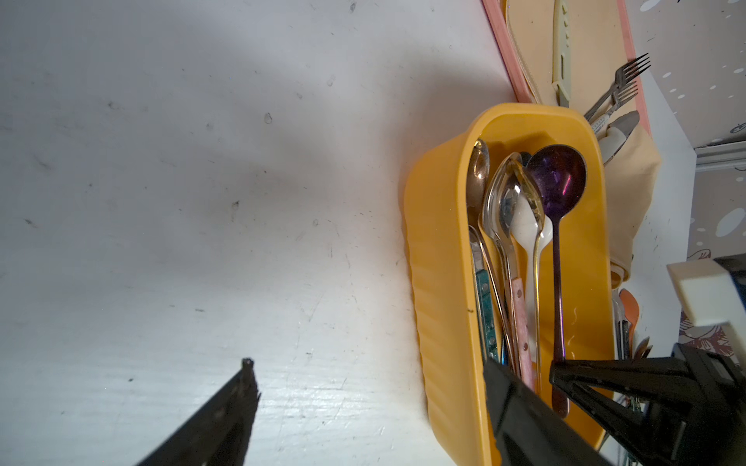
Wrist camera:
lateral and vertical gripper move to the spoon at pixel (555, 167) (inches; positive means right and down) ... +5.3, -1.5
fingertip plane to the spoon at pixel (555, 167) (inches) ... 4.9
